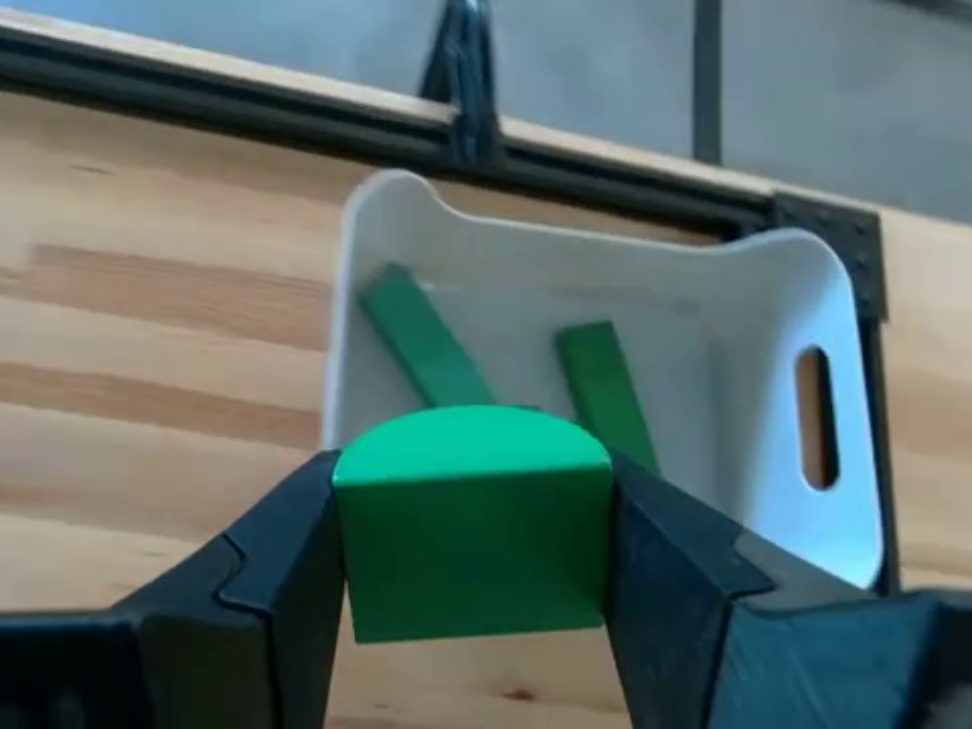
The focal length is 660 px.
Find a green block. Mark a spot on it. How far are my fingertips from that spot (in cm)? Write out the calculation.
Where the fingertips would meet: at (462, 479), depth ≈ 10.9 cm
Green block: at (474, 484), depth ≈ 8.6 cm
Ahead = object depth − fingertip depth = 8.6 − 10.9 = -2.3 cm
Right of the fingertips ≈ -0.1 cm
Down from the fingertips ≈ -0.3 cm
Distance = √(ahead² + right² + down²) = √((-2.3)² + (-0.1)² + (-0.3)²) = 2.3 cm
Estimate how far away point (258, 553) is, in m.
0.071
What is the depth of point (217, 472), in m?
0.277
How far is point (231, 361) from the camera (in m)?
0.290
